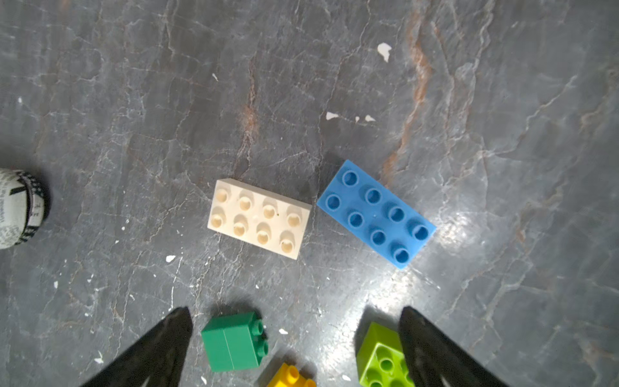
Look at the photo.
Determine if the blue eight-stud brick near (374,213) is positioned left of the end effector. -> no
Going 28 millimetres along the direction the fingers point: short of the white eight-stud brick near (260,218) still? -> yes
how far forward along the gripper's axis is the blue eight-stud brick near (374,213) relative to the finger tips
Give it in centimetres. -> 4.6 centimetres
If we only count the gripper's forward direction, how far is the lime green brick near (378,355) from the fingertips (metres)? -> 0.018 metres
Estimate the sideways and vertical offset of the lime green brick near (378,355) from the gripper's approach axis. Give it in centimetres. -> right: 5.0 centimetres; down: 5.9 centimetres
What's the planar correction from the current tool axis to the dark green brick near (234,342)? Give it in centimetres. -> left: 4.7 centimetres; down: 7.2 centimetres
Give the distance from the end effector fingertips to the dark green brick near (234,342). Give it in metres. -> 0.092 metres
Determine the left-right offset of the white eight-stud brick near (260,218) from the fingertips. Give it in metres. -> left: 0.025 metres
